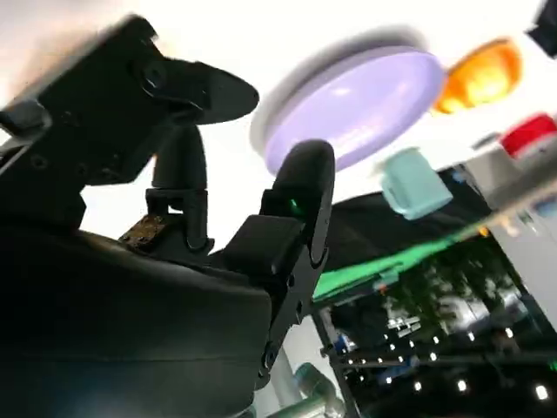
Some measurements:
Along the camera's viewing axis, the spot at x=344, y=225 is 39.1 inches out.
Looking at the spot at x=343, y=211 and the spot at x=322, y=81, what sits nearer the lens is the spot at x=322, y=81.
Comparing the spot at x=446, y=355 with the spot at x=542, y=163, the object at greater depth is the spot at x=446, y=355.
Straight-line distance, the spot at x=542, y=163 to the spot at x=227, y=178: 75.9 inches.
